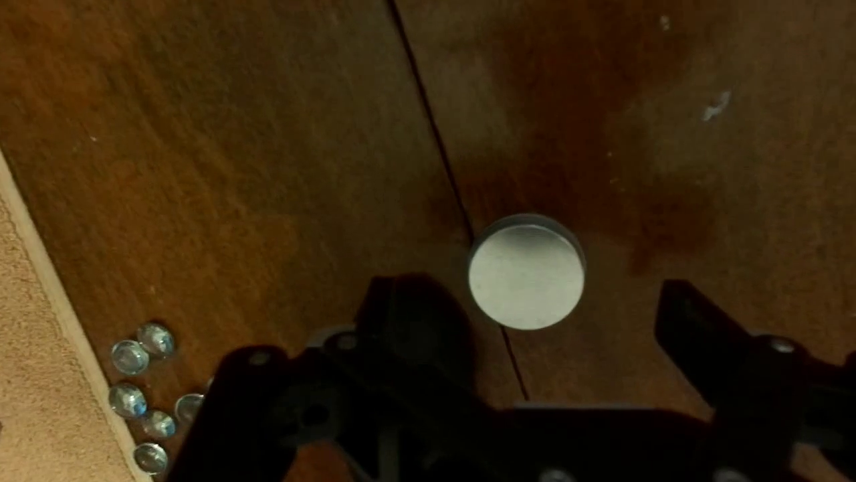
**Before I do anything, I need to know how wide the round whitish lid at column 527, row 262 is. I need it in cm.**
Just about 4.1 centimetres.

